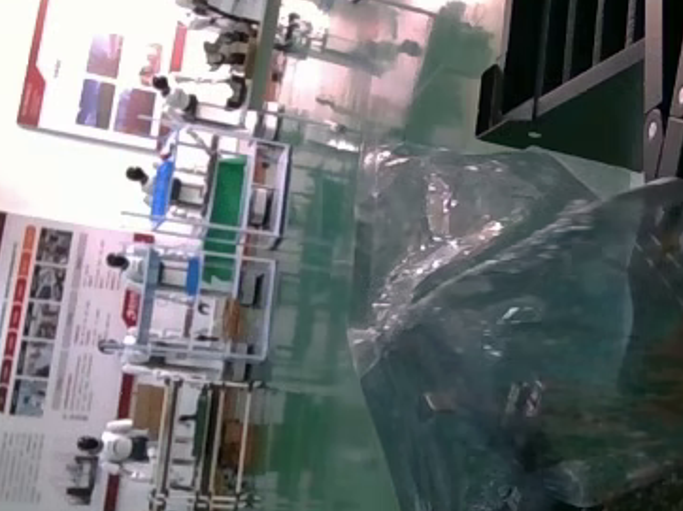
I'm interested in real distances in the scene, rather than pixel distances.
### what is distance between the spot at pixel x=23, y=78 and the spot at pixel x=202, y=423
That's roughly 3.39 meters.

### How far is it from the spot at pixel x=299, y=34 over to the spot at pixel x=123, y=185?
About 2.02 meters apart.

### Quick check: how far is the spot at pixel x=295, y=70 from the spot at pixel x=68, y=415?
About 3.49 meters.

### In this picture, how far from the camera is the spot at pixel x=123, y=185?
Around 6.76 meters.

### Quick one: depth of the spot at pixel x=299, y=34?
Its depth is about 6.40 meters.

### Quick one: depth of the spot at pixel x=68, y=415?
Its depth is about 6.39 meters.

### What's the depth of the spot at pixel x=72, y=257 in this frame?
Somewhere near 6.56 meters.

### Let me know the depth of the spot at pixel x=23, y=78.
Its depth is about 6.78 meters.

